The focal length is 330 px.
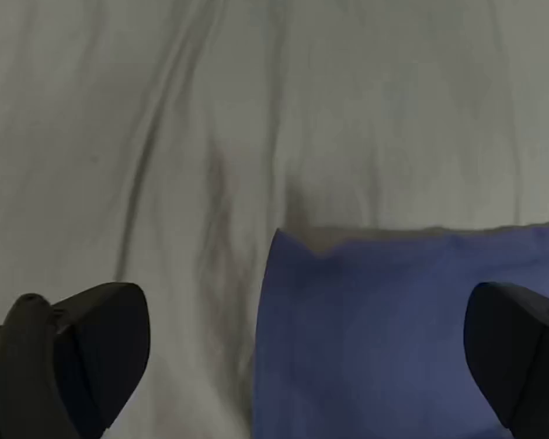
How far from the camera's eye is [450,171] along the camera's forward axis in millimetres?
204

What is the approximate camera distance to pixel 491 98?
0.220m

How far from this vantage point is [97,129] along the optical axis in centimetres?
19.6

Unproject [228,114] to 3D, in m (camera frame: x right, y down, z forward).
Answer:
(-0.030, -0.066, 0.203)

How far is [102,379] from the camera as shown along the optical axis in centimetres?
7.1

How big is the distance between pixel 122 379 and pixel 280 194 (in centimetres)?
13.6

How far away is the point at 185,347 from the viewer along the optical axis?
17.4cm

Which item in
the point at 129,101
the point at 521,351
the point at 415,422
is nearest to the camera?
the point at 521,351

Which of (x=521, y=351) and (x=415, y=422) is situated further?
(x=415, y=422)

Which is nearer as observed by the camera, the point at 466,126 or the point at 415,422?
the point at 415,422

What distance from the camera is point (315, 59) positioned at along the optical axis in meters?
0.216

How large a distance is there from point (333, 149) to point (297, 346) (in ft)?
0.391

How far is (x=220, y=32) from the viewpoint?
8.51 inches

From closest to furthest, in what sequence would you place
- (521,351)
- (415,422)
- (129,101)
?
1. (521,351)
2. (415,422)
3. (129,101)

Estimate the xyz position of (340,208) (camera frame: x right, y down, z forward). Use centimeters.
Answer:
(3.9, -0.6, 19.5)

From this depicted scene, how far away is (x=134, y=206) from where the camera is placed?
18.8cm

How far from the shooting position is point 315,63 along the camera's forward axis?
215 mm

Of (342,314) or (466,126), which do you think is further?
(466,126)

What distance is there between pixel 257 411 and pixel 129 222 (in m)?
0.126

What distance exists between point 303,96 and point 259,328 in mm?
147

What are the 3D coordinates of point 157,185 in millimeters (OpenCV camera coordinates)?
(-70, -18, 191)

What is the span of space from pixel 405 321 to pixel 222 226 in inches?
4.62

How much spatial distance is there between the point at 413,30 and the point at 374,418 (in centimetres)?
28.7
